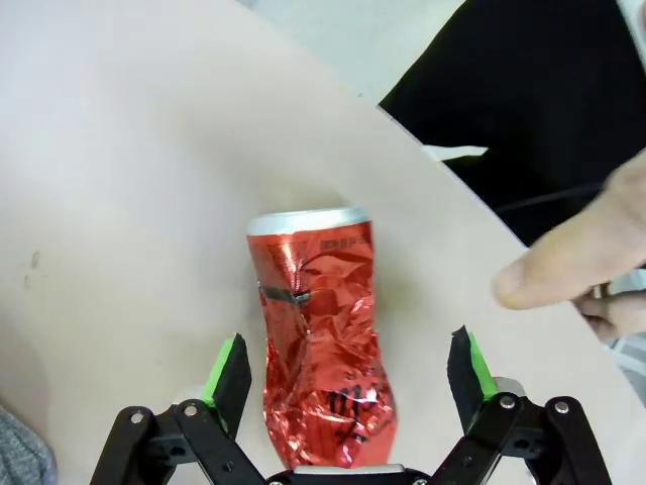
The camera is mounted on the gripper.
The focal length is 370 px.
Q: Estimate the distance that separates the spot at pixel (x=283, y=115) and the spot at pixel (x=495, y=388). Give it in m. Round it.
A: 0.14 meters
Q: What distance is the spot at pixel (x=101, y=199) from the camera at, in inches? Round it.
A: 6 inches
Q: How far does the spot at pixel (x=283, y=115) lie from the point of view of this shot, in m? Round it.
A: 0.16 meters
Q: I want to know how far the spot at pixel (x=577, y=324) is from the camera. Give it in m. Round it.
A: 0.22 meters
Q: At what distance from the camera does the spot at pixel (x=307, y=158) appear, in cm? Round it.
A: 17 centimeters
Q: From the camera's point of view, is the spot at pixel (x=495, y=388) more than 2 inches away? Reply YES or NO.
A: YES
